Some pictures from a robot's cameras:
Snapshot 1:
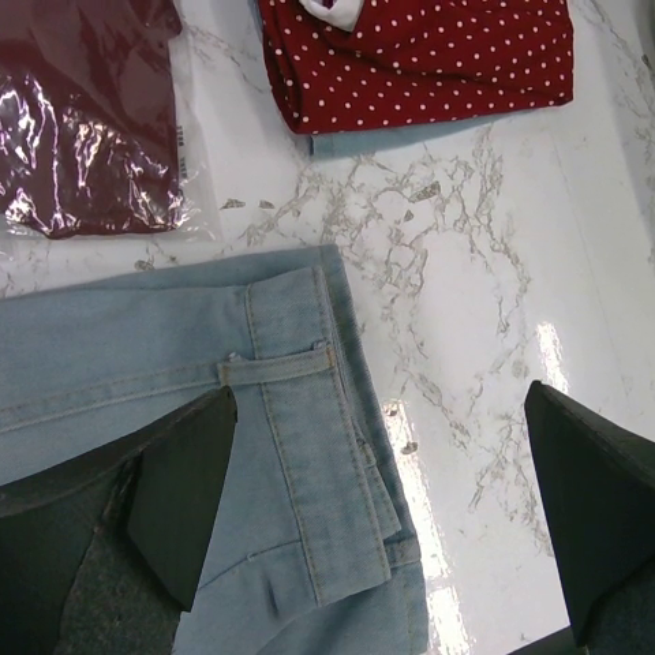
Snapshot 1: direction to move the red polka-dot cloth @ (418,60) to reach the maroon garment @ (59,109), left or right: left
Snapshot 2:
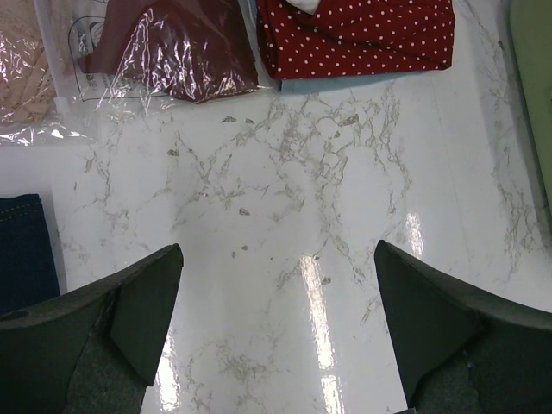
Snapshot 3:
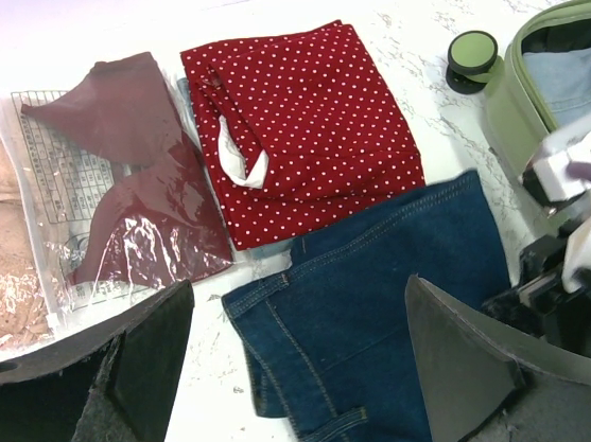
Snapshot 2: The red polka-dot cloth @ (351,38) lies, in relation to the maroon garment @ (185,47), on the right side of it in the image.
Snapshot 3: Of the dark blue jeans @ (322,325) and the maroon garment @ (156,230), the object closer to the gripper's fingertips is the dark blue jeans.
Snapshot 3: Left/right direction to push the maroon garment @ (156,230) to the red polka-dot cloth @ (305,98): right.
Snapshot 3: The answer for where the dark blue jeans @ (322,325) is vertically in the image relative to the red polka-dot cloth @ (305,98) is down.
